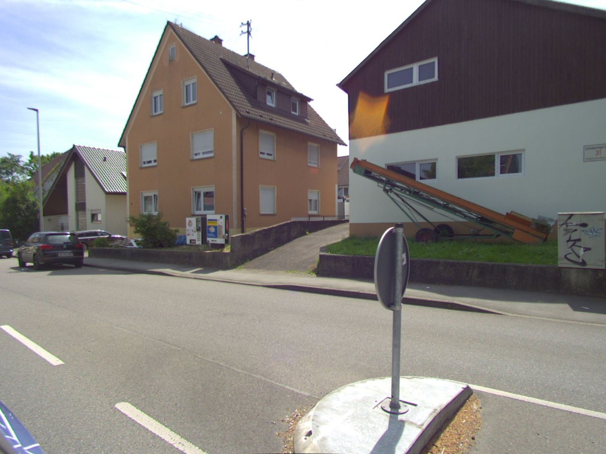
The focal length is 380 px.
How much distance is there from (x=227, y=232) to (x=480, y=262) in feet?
28.0

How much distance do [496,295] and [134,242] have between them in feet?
61.6

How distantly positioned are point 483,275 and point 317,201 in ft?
52.3

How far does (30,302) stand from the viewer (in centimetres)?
830

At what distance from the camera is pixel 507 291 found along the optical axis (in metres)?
7.56

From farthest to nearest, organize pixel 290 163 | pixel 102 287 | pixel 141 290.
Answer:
pixel 290 163 → pixel 102 287 → pixel 141 290

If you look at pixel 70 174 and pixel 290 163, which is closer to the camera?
pixel 290 163

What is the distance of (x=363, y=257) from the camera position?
32.5 ft

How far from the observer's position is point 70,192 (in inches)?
1282

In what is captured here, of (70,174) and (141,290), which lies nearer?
(141,290)

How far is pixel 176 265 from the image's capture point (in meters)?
15.1

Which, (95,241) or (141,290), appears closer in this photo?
(141,290)

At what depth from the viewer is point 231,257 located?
13.2 metres

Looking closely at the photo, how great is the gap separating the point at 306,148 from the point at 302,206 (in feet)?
11.0

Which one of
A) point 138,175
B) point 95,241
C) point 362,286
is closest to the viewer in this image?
point 362,286

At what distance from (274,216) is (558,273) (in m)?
14.4

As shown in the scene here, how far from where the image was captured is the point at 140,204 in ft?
75.2

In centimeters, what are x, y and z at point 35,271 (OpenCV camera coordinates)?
(-1127, 183, 1586)

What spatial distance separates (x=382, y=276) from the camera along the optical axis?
9.53 meters

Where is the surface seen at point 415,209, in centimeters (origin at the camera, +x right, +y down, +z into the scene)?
(365, -54, 1224)

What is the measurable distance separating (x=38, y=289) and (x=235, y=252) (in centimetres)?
583

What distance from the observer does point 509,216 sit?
9972mm

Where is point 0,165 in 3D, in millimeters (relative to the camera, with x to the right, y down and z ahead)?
(-61753, -12150, 76586)
